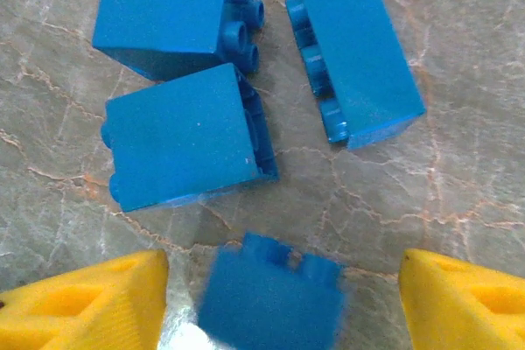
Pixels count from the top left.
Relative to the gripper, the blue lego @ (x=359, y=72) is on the right.
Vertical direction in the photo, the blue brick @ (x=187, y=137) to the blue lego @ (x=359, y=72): up.
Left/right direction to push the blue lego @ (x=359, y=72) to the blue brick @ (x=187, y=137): left.
